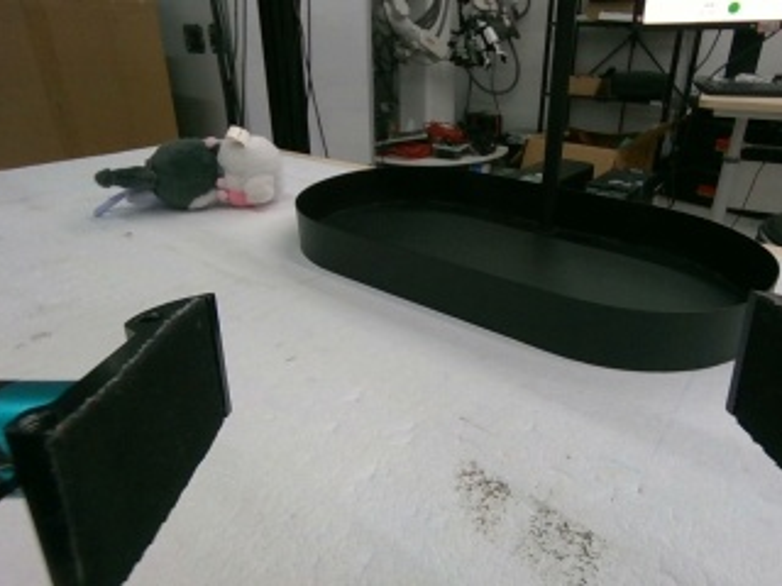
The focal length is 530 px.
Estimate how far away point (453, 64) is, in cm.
310.3
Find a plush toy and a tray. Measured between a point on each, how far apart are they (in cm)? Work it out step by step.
Plush toy: pixel (194, 174), depth ≈ 41.8 cm
Tray: pixel (617, 284), depth ≈ 30.7 cm
Gap across the image ≈ 30.5 cm
Depth gap = 41.8 − 30.7 = 11.1 cm
Straight-line distance = √(gap across the image² + depth gap²) = √(30.5² + 11.1²) = 32.5 cm
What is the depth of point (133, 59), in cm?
165.5
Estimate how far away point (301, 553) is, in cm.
14.9
